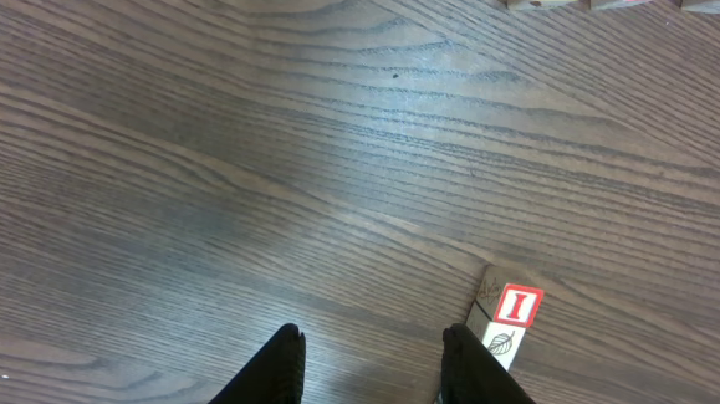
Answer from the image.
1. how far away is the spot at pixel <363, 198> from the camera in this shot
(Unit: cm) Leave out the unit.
27
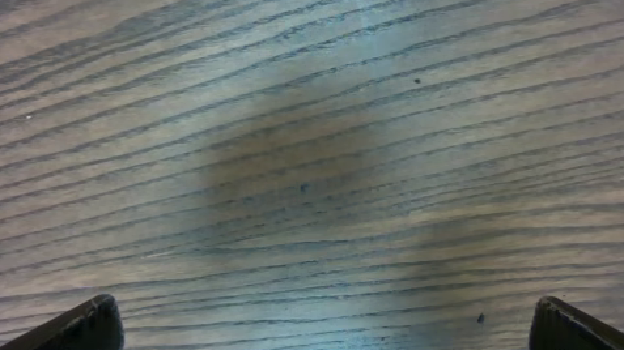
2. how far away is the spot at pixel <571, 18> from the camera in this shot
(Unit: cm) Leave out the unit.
17
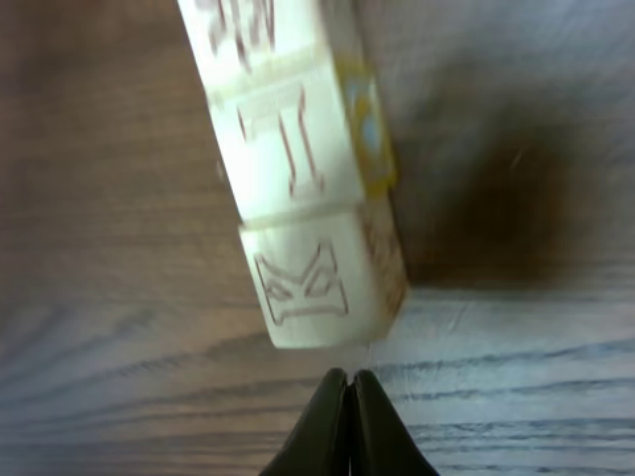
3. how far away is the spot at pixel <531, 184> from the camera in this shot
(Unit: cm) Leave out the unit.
10
